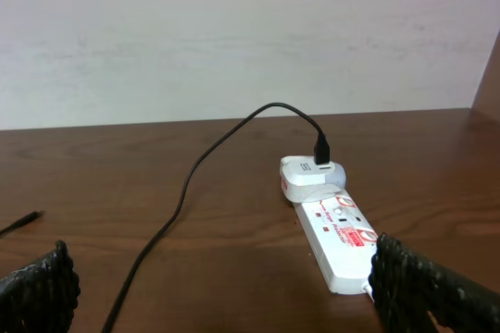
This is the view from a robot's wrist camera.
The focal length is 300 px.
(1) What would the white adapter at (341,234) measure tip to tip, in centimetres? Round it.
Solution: It measures roughly 16cm.
